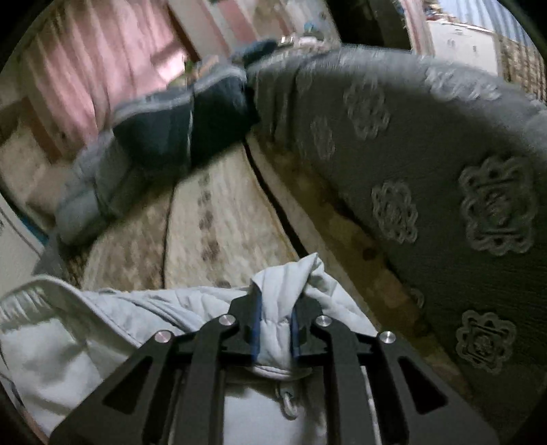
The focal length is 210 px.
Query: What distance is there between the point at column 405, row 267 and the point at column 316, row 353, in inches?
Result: 6.3 inches
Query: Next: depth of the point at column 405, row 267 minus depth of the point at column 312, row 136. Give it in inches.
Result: -5.0 inches
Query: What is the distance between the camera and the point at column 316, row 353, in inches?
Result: 2.5 inches
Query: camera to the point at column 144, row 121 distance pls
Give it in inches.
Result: 20.4 inches
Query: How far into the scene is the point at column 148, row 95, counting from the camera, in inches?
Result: 24.3 inches
